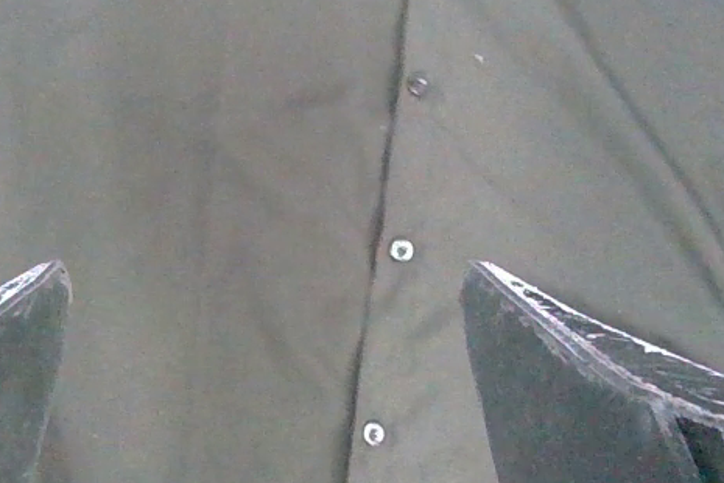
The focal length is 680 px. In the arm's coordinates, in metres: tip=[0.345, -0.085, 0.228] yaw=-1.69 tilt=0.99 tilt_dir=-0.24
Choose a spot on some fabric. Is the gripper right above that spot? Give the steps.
Fabric: at (338, 55)
Spot straight below the gripper: (197, 267)
Offset right in the picture ≈ 0.078 m
Offset up in the picture ≈ 0.117 m
Picture right, in the arm's axes = (cos(yaw), sin(yaw)) = (cos(-1.69), sin(-1.69)) = (-0.119, -0.993)
Picture up, in the arm's axes = (-sin(yaw), cos(yaw)) = (0.993, -0.119)
Move = offset right × picture right + offset up × picture up = 0.078 × (-0.119, -0.993) + 0.117 × (0.993, -0.119) = (0.107, -0.091) m
New position = tip + move = (0.345, -0.085) + (0.107, -0.091) = (0.452, -0.176) m
Distance to move = √(0.107² + (-0.091)²) = 0.140 m
Lined up (within 0.02 m)? 0.140 ≥ 0.02, so no
